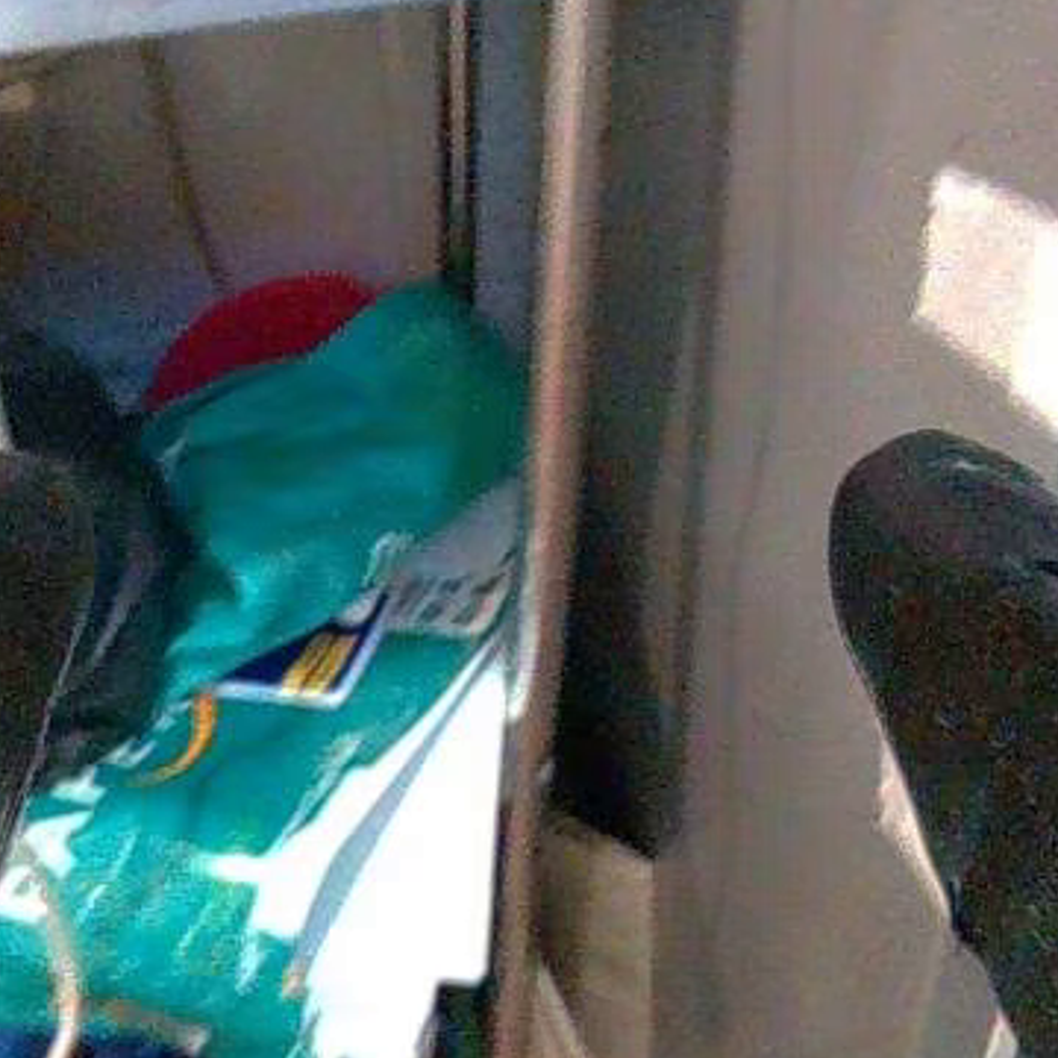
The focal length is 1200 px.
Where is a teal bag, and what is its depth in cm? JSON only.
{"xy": [312, 465], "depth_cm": 55.5}
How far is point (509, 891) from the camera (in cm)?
56.6
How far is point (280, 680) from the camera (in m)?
0.525
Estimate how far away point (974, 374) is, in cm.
25.1
